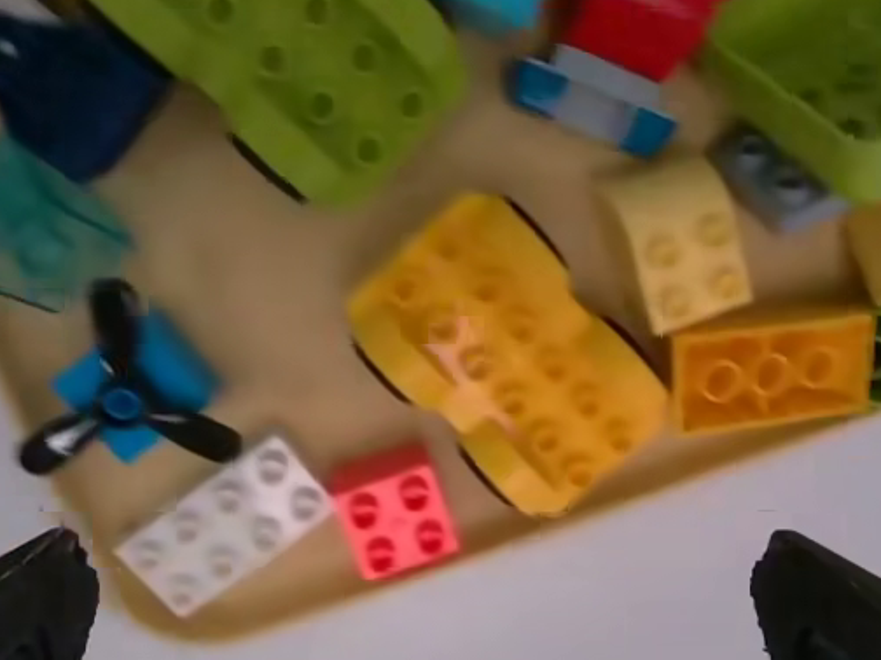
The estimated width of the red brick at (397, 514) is 3.2 centimeters.
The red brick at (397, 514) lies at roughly 20.9 centimeters from the camera.
